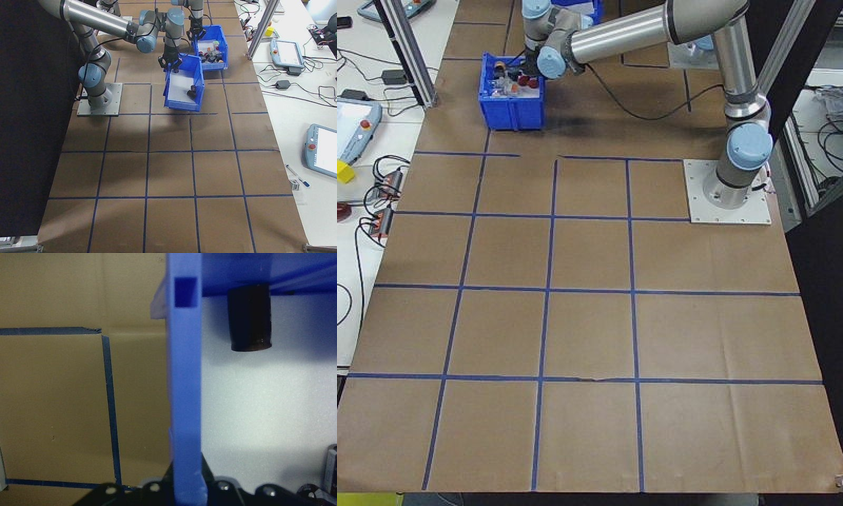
From the camera's point of view, is the spot at (59,494) more than 20 cm away? Return JSON. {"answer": true}
Find the difference in distance from the camera, the spot at (4,483) versus the spot at (40,364). Use centimeters. Return JSON. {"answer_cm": 5.6}
What is the distance between the camera and the spot at (64,306) (centimeters)? Return JSON. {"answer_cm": 32.3}
